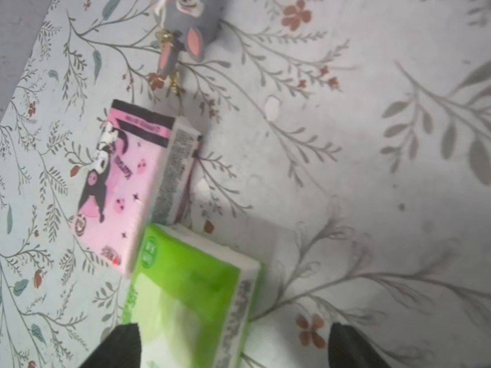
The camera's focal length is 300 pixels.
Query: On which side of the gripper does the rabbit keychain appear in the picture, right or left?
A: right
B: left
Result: B
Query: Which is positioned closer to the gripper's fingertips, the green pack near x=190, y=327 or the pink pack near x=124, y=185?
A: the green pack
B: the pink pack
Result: A
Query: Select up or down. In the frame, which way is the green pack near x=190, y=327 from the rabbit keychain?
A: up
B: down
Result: B
